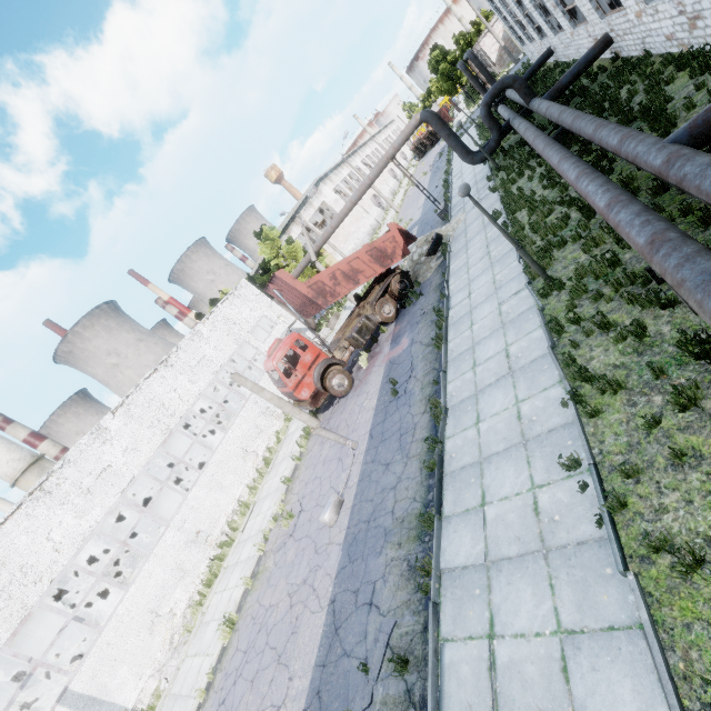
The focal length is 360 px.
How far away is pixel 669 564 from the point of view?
4.02 meters

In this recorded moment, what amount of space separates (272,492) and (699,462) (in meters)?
15.1

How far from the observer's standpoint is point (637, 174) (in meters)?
8.93

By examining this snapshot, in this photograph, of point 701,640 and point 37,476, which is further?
point 37,476

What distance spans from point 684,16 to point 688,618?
14957 mm

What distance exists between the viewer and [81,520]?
1428cm

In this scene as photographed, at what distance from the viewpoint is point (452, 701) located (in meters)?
4.89

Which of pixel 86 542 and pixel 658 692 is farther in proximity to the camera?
pixel 86 542

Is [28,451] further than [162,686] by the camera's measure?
Yes

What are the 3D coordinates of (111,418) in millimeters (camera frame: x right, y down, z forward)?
(-11586, 2982, 16891)

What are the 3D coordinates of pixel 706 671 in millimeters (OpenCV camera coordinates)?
(3304, 2980, 3352)

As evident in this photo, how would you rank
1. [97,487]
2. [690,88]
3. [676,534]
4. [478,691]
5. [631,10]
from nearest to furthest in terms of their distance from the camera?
[676,534] → [478,691] → [690,88] → [631,10] → [97,487]

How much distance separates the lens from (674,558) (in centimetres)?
402

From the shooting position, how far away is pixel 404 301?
56.2 feet

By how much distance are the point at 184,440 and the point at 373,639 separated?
3495cm

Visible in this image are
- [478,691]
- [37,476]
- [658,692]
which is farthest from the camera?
[37,476]

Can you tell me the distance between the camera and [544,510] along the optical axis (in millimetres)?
5562

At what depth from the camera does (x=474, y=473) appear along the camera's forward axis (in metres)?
7.20

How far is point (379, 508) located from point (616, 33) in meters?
20.3

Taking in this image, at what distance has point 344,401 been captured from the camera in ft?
53.0

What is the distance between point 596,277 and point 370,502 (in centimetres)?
767

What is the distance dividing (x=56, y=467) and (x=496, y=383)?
17.3 metres

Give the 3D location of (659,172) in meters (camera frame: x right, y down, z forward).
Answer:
(5.68, -3.42, 6.64)
